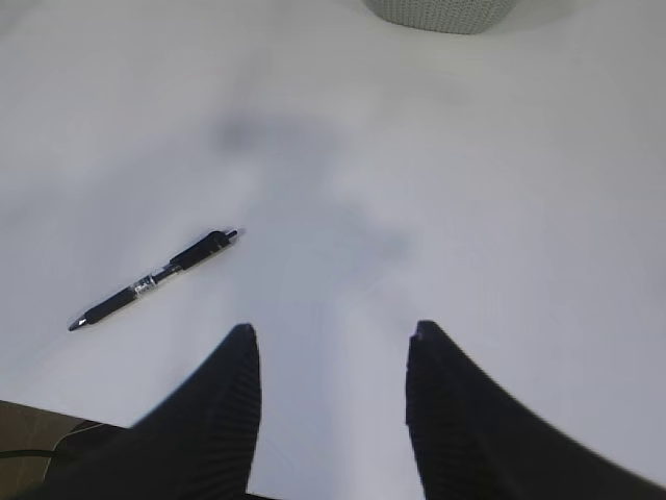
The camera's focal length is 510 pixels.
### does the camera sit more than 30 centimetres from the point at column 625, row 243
Yes.

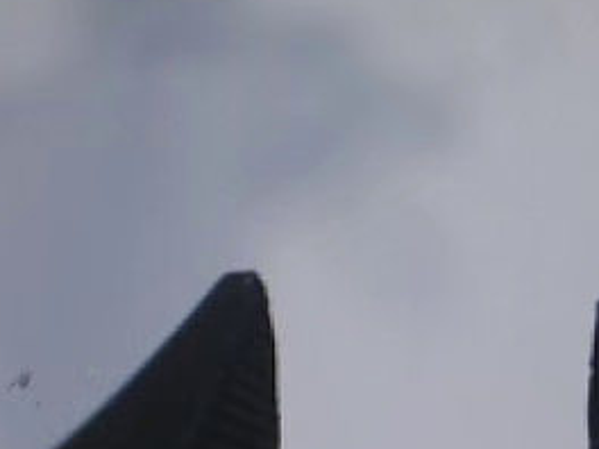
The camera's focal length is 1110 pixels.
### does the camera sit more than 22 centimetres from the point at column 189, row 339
No.

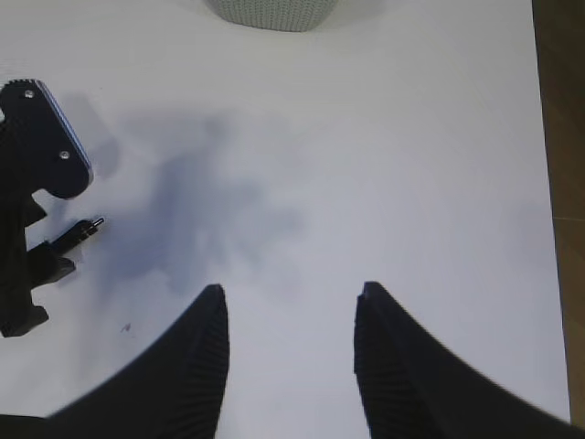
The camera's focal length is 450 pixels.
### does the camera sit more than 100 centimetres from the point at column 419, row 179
No.

